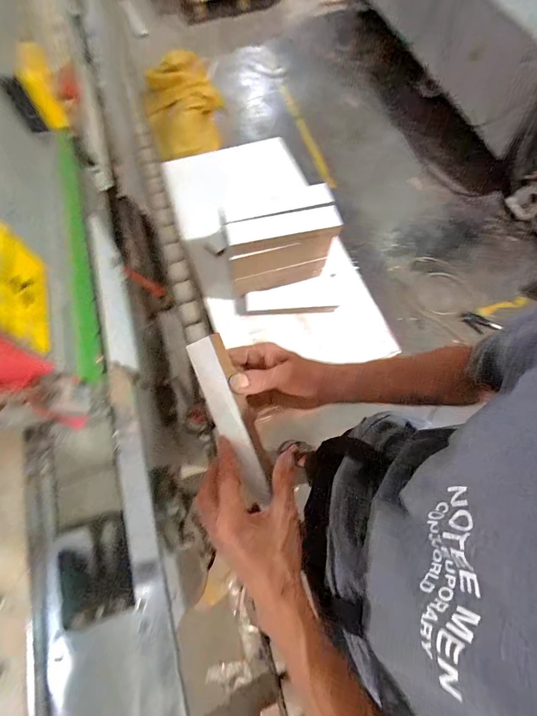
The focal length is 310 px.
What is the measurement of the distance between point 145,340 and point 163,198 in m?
0.29

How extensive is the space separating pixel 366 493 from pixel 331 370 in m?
0.16

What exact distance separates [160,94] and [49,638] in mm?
1909

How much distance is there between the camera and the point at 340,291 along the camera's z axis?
681 millimetres

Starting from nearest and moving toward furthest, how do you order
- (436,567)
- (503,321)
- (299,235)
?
(436,567)
(299,235)
(503,321)

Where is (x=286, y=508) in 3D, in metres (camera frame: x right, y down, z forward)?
(0.017, 0.141, 0.292)

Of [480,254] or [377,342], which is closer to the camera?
[377,342]

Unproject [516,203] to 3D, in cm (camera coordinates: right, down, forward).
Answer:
(146.8, -91.3, 185.4)

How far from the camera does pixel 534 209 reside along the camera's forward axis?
188.7 cm

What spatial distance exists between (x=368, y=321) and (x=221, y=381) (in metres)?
0.44

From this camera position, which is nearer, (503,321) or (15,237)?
(15,237)

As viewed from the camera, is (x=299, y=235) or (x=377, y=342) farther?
(x=377, y=342)

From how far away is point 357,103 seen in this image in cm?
221.3

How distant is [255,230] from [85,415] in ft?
1.22

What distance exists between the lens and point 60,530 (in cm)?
38.3

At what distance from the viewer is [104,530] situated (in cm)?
37.4

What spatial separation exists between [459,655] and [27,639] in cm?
41.5

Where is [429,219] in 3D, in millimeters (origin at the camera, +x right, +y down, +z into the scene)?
(974, -841, 1895)

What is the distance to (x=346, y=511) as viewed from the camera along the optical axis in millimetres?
385

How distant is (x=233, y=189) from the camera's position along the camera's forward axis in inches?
35.74

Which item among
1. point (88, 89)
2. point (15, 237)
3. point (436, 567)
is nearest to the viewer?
point (436, 567)

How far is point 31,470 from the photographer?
39.2 cm

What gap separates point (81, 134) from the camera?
61.9 cm
